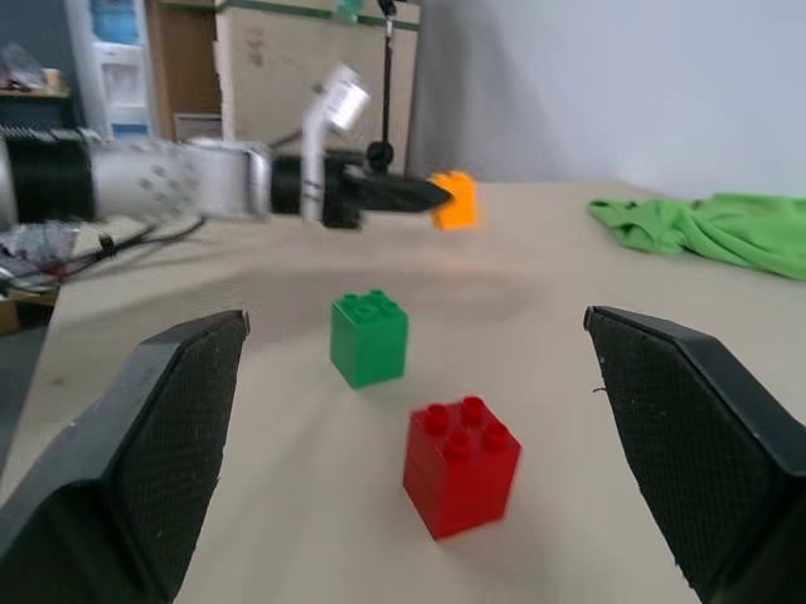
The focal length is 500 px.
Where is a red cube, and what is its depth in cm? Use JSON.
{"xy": [462, 453], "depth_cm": 17.1}
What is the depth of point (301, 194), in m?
0.352
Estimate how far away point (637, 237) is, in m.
0.534
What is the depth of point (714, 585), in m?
0.065
